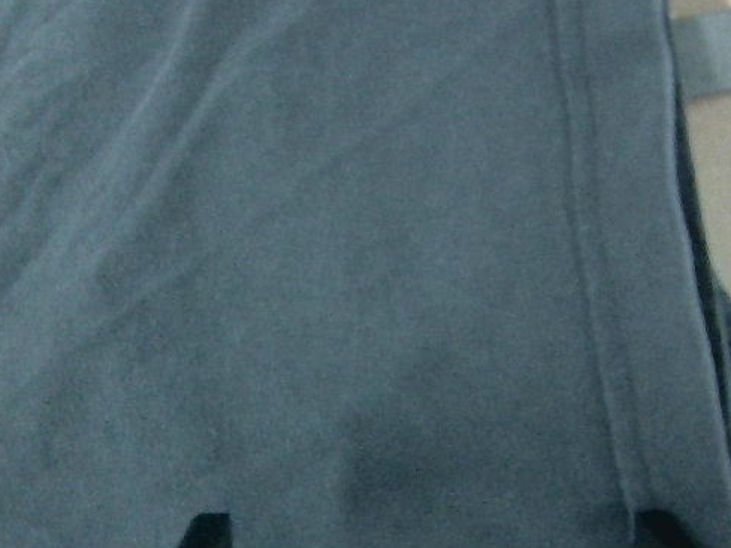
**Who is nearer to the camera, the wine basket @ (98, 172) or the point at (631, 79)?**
not in view

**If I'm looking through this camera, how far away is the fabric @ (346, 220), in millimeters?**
175

